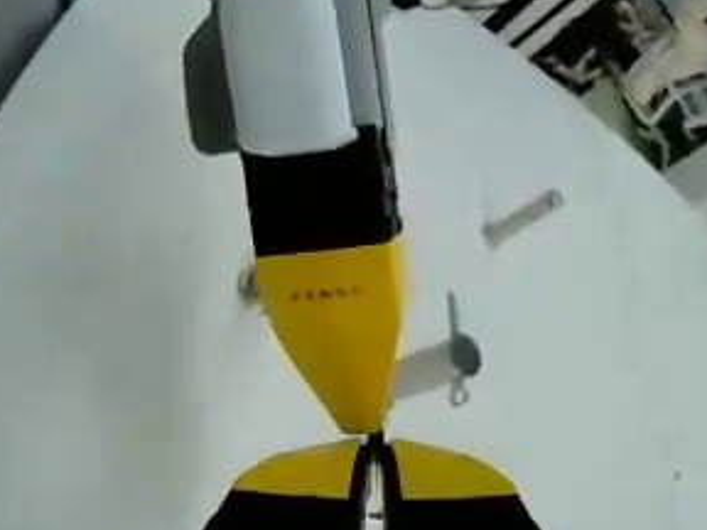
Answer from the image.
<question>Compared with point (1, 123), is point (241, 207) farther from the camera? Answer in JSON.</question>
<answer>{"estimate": true}</answer>
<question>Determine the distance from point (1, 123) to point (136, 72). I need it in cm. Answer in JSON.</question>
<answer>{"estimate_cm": 8.4}</answer>
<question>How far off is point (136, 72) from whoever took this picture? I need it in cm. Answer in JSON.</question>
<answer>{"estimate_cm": 25.1}</answer>
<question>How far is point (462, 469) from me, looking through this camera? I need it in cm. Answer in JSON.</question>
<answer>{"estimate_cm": 9.6}</answer>
